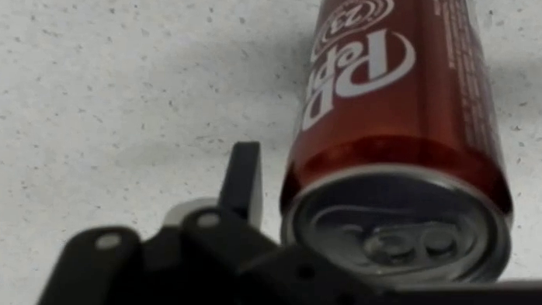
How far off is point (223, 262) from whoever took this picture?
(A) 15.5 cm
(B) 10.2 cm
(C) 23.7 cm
(B) 10.2 cm
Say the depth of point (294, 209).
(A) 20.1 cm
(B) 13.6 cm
(B) 13.6 cm
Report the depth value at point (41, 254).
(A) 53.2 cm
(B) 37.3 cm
(B) 37.3 cm
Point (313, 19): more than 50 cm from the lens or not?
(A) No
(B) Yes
(A) No
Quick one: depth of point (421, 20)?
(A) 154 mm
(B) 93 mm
(A) 154 mm
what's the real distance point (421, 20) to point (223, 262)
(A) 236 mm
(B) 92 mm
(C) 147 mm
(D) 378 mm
(B) 92 mm
